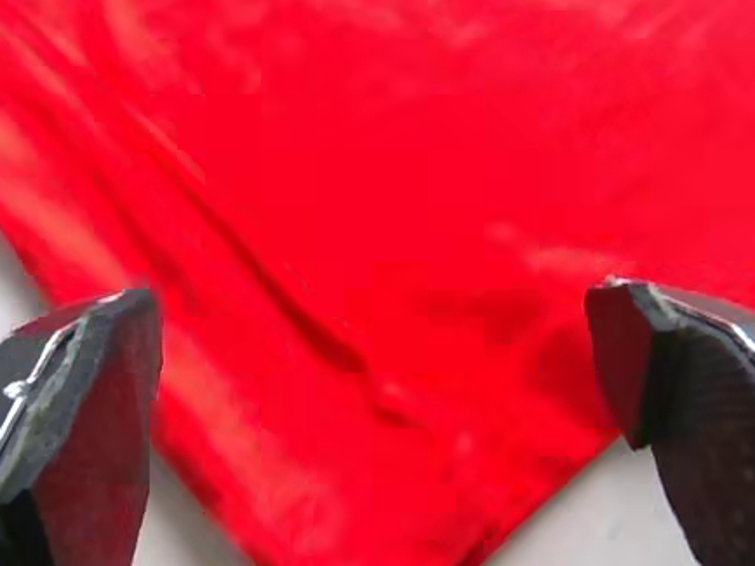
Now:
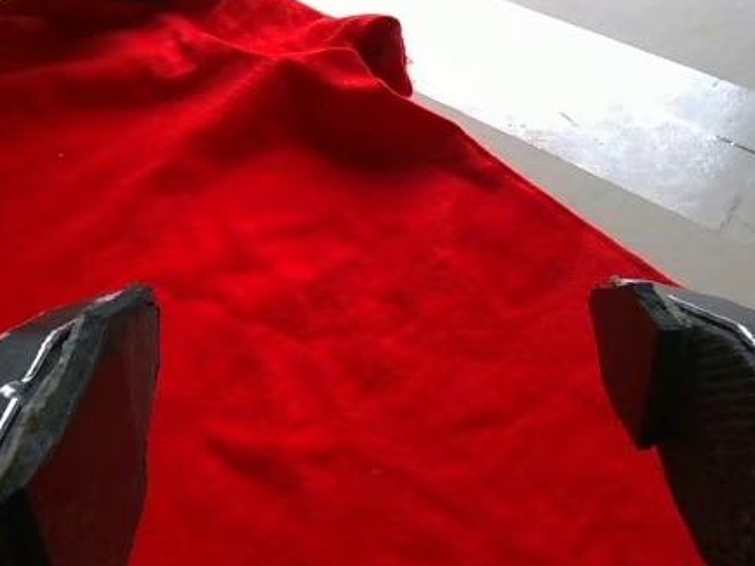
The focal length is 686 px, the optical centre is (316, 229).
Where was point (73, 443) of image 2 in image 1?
on the gripper
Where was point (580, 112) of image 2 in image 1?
out of view
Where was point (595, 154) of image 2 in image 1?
out of view
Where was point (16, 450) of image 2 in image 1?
on the gripper
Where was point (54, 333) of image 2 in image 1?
on the gripper
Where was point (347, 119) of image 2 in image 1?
out of view
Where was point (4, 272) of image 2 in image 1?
out of view
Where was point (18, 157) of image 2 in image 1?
out of view
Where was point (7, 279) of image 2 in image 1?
out of view
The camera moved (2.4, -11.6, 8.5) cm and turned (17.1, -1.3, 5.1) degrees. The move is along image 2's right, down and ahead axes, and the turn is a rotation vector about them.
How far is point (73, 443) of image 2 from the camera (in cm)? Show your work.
In image 1: it moves with the camera, so can't triangulate
Estimated depth ≈ 6.6 cm
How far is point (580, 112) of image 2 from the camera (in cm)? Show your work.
In image 1: out of view, so can't triangulate
Estimated depth ≈ 22.8 cm
